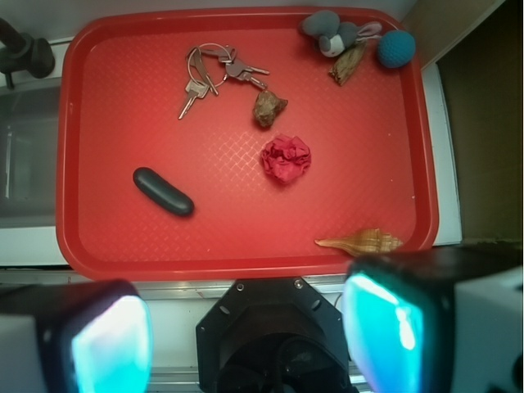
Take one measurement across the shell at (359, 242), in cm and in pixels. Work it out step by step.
True span ≈ 6.8 cm
Edge pixels: (329, 247), (397, 237)
Span in pixels = √((397 - 329)² + (247 - 237)²) = 69 px
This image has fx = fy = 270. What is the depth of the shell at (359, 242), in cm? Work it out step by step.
Distance = focal length × true span / span in pixels = 270 × 6.8 / 69 = 26.6 cm
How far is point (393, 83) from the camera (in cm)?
30.7
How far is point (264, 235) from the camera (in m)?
0.288
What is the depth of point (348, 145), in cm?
29.9
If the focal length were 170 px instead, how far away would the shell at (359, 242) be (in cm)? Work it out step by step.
Distance = focal length × true span / span in pixels = 170 × 6.8 / 69 = 16.8 cm
